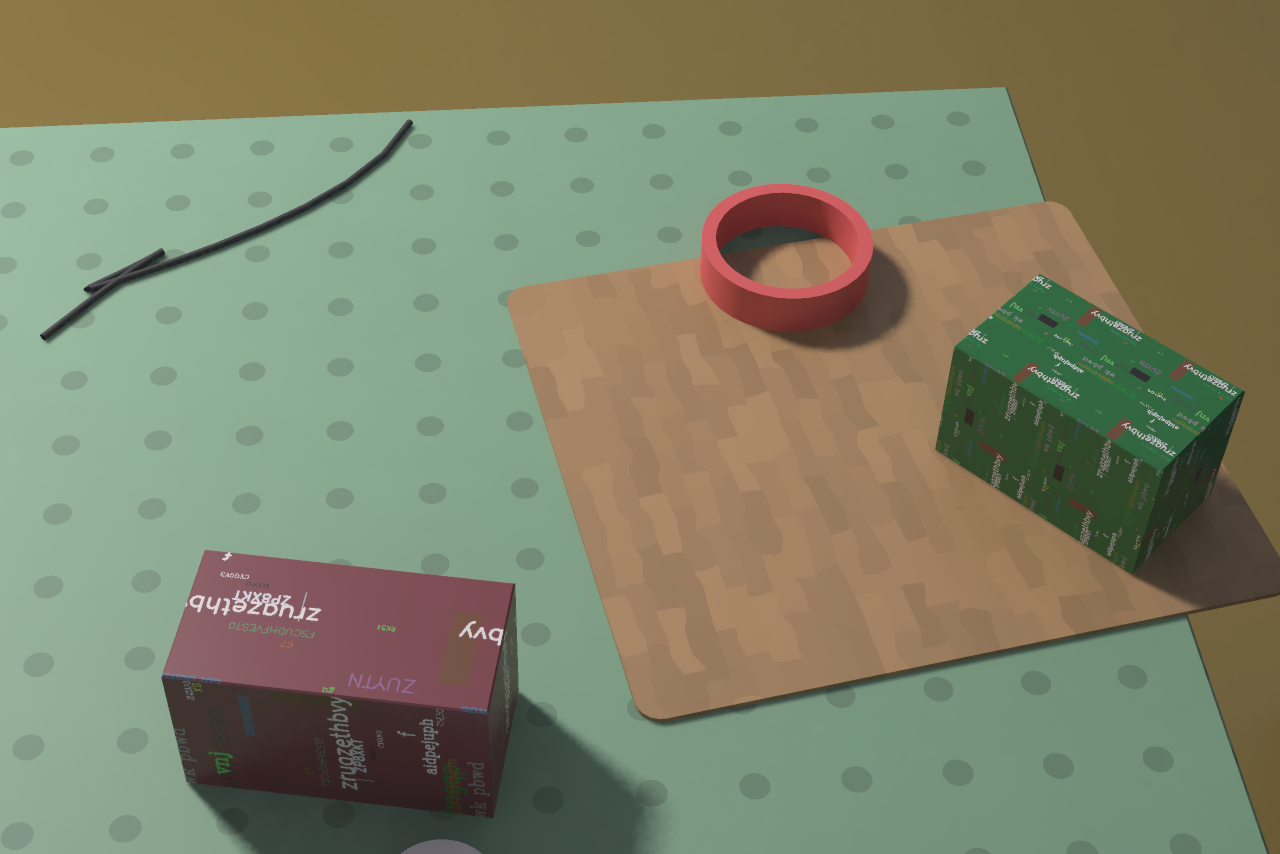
- the surface at column 549, row 426 to the box located at column 1086, row 421 dist: 0.265 metres
- camera distance difference the surface at column 549, row 426 vs the surface at column 325, row 567: 0.161 metres
- sensor-to-surface at column 378, row 761 distance: 0.875 metres
